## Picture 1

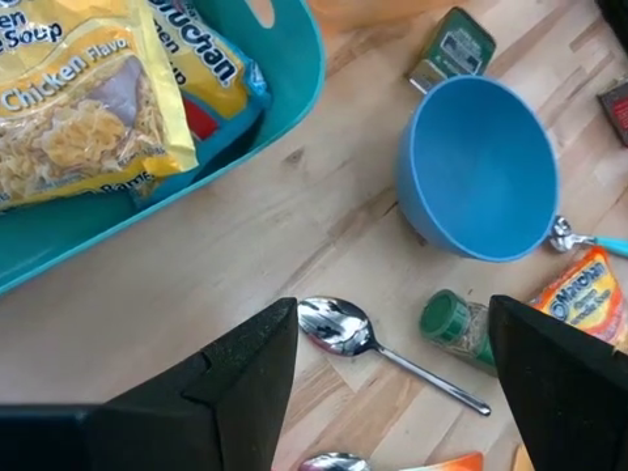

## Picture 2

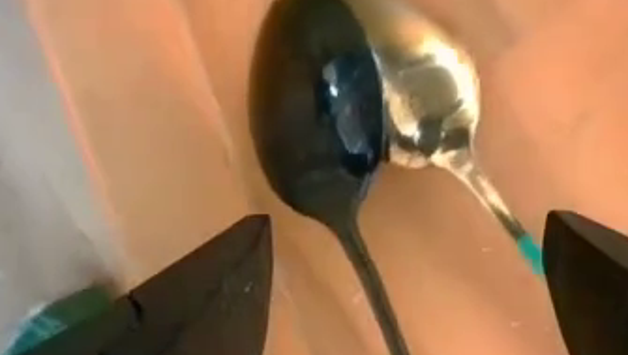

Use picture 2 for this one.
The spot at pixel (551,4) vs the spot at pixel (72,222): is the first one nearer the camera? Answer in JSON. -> {"estimate": true}
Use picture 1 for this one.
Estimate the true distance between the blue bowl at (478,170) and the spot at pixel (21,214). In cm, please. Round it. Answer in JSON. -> {"estimate_cm": 35}
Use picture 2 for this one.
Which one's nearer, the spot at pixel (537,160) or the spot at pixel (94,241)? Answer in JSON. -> {"estimate": "spot at pixel (537,160)"}
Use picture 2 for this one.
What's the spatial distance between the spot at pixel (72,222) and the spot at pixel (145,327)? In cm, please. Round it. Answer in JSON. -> {"estimate_cm": 15}
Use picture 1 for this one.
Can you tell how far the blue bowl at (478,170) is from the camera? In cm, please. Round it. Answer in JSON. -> {"estimate_cm": 39}
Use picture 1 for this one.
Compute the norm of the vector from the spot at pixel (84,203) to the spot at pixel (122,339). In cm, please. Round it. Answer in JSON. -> {"estimate_cm": 9}
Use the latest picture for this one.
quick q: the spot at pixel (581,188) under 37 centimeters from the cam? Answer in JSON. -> {"estimate": true}
